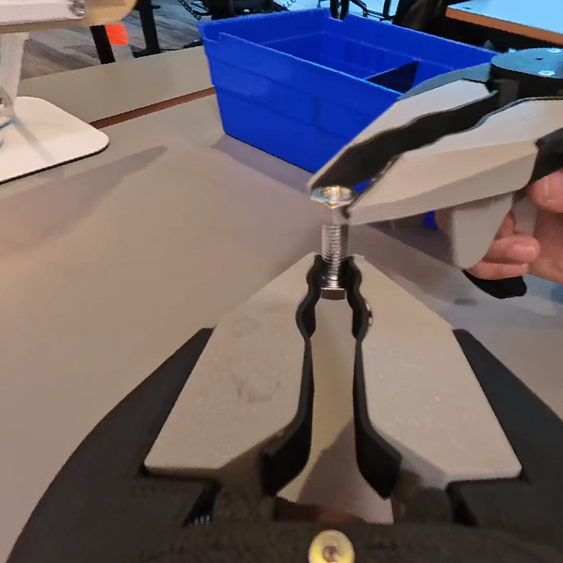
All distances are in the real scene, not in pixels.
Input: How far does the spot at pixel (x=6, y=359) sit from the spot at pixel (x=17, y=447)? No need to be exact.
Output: Around 6 cm
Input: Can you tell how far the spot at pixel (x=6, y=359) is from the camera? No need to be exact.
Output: Around 23 cm
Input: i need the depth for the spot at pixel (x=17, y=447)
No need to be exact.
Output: Around 20 cm
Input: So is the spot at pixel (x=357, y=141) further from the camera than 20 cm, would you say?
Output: No
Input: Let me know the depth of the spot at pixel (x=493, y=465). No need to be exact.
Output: Around 6 cm
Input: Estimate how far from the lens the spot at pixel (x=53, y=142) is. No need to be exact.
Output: Around 41 cm
